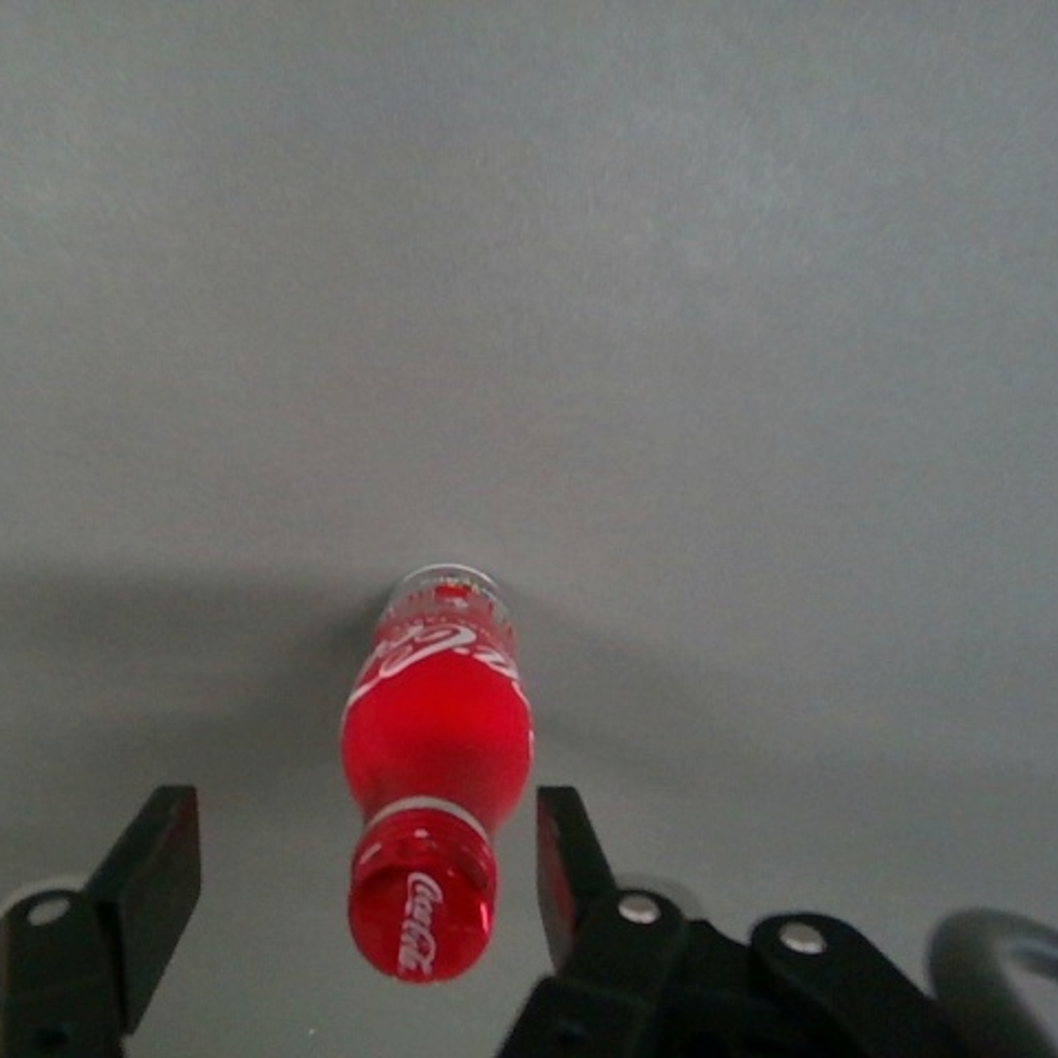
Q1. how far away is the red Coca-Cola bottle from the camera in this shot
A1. 18.3 cm.

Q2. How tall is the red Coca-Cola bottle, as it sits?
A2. 19.2 cm.

